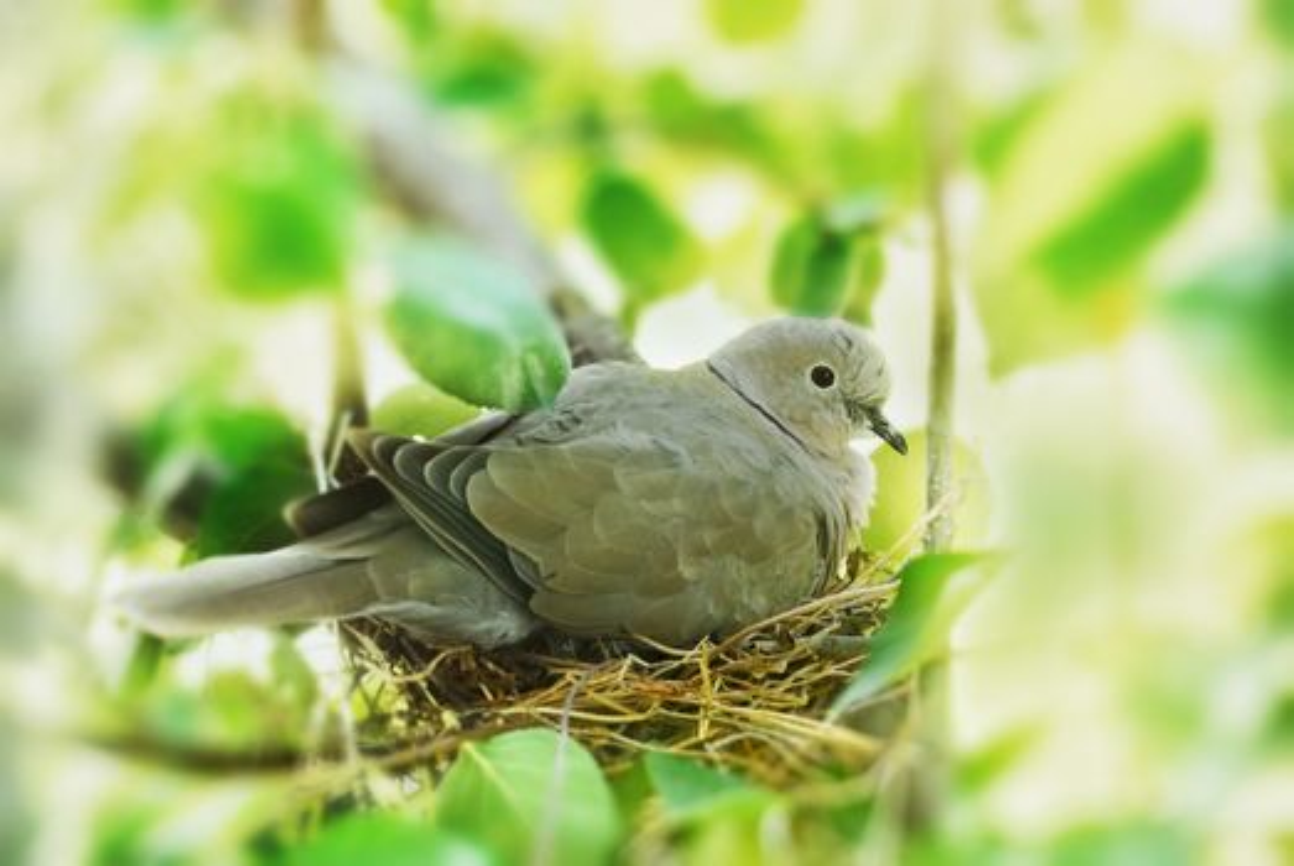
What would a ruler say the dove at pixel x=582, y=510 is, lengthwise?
roughly 28.0 centimeters
